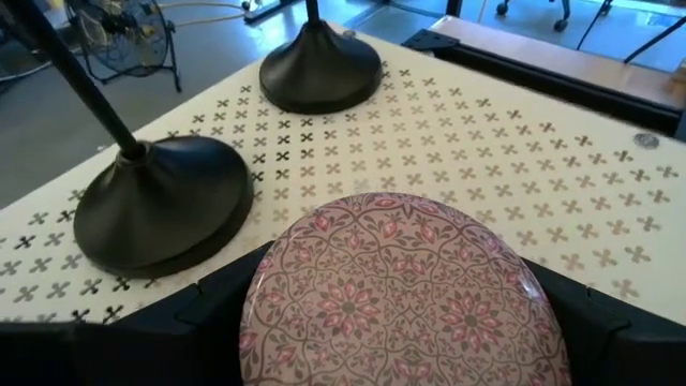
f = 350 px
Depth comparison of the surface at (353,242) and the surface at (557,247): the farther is the surface at (557,247).
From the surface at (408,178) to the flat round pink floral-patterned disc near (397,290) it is 83 millimeters.
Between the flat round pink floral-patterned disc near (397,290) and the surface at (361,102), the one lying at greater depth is the surface at (361,102).
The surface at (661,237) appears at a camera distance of 122 millimeters.
